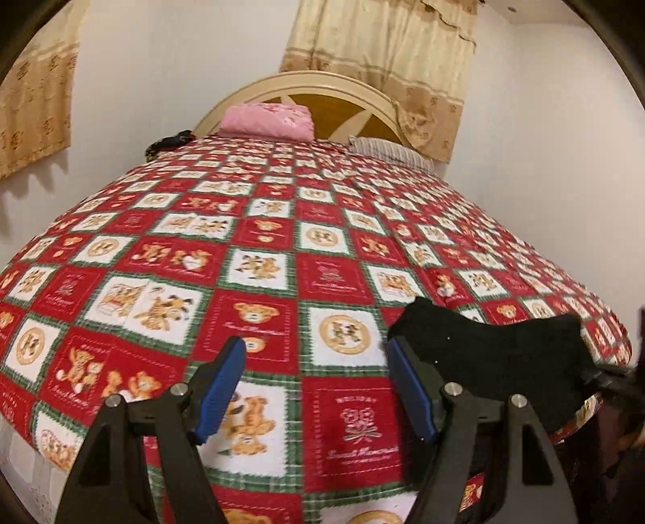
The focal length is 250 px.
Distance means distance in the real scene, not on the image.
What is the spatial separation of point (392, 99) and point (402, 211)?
1.48 metres

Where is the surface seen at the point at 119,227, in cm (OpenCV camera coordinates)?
(-33.2, -8.2, 31.6)

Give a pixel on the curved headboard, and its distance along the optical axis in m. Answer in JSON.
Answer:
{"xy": [323, 87], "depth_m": 1.368}

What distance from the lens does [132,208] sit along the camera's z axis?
374 millimetres

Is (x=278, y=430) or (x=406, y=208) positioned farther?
(x=406, y=208)

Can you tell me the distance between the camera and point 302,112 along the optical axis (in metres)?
1.35

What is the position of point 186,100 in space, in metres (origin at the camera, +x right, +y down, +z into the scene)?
(-0.968, -1.311, 1.312)

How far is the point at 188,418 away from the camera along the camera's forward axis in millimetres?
62

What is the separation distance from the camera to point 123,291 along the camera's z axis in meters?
0.22

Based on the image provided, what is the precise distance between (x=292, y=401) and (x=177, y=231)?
1.001 ft

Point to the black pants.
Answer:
(492, 359)

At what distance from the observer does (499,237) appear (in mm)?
674

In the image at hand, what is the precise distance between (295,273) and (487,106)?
7.854ft

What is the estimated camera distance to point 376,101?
1.44 meters

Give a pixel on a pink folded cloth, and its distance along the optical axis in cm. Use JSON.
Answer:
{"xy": [268, 121], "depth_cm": 119.1}

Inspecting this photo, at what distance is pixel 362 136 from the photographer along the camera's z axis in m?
1.60

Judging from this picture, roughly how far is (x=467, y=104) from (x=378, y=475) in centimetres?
236.6

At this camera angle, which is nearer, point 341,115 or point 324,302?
point 324,302

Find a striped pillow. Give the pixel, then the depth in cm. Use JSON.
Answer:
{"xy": [387, 151], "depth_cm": 141.1}

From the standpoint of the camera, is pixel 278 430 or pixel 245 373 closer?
pixel 278 430

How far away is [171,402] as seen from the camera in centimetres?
6.4

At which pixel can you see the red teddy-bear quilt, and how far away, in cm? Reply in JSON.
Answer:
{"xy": [262, 250], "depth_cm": 33.6}
